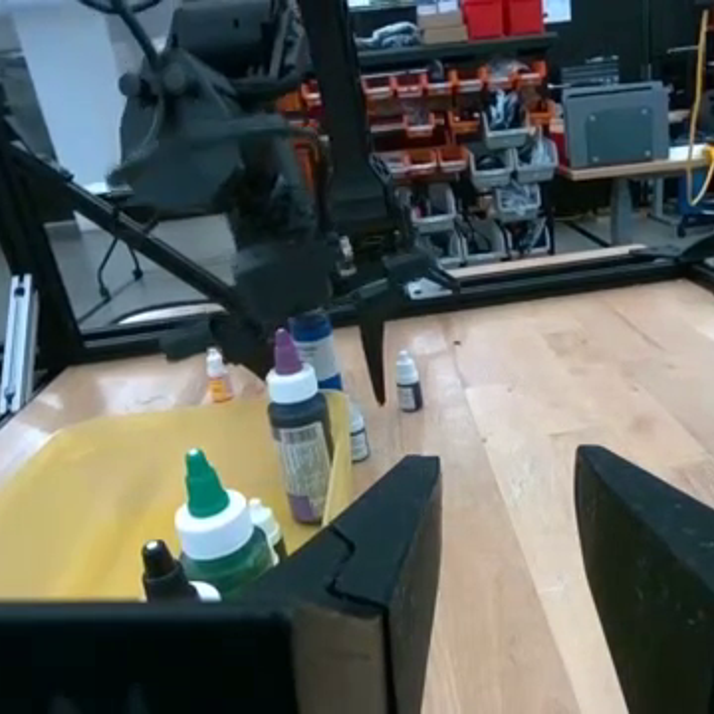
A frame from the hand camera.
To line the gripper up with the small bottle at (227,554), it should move 9.6 cm to the left and 10.0 cm down.
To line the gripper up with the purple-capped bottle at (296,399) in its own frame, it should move 9.4 cm to the left and 8.7 cm down.
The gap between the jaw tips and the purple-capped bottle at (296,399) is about 25.7 cm.
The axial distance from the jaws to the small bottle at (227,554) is 10.7 cm.
